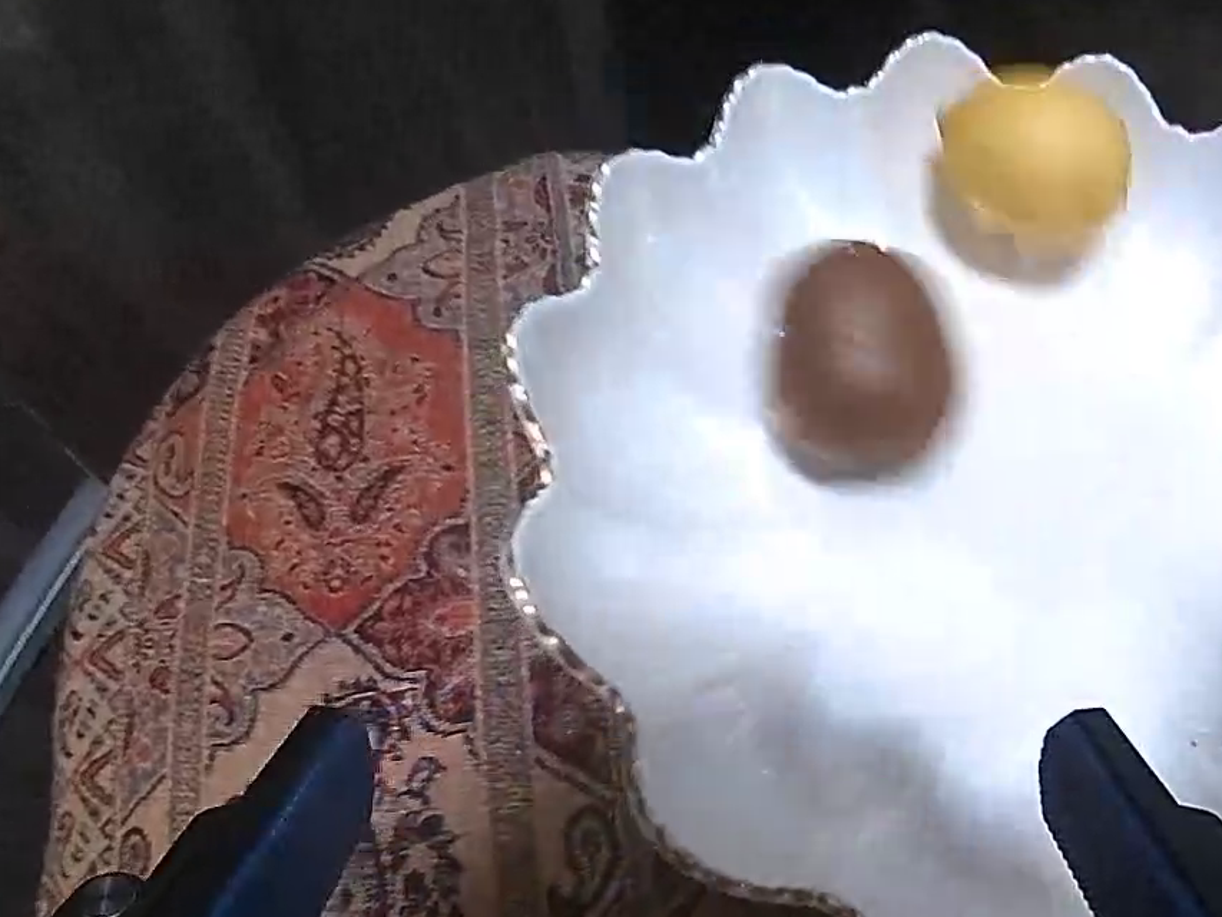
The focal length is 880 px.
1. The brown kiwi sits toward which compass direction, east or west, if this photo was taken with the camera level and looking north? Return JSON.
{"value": "east"}
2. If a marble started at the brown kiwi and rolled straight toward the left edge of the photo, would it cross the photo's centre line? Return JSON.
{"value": "yes"}
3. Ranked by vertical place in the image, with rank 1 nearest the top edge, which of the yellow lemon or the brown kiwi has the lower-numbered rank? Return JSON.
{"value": "the yellow lemon"}
